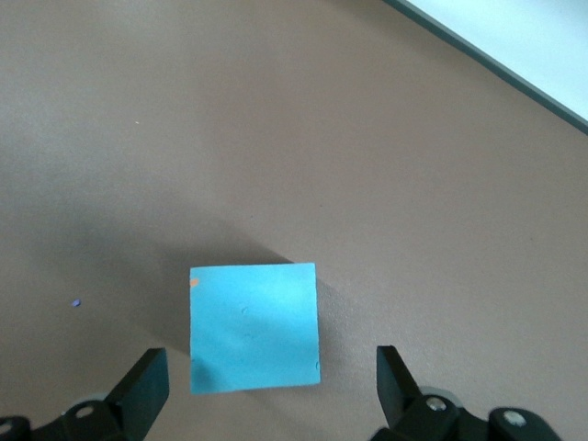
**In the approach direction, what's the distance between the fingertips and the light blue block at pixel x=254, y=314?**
Approximately 0.010 m.

